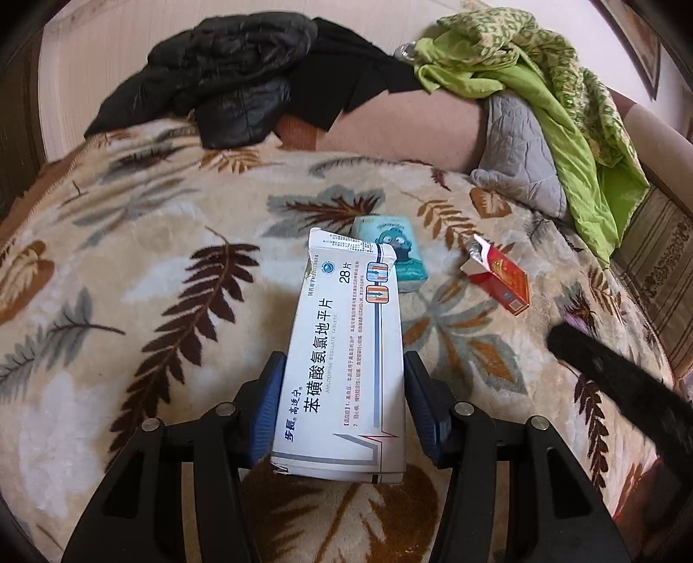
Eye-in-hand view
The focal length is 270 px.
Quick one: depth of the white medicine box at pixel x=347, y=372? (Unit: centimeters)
Approximately 10.4 cm.

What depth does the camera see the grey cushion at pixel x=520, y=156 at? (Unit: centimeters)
Estimated at 43.0 cm.

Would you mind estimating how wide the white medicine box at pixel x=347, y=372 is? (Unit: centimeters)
5.0 cm wide.

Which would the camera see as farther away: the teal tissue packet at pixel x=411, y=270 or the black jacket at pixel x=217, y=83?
The black jacket is the farther one.

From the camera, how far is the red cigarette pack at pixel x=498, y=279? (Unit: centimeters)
About 23.7 cm from the camera.

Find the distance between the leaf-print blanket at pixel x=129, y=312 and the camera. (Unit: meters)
Around 0.150 m.

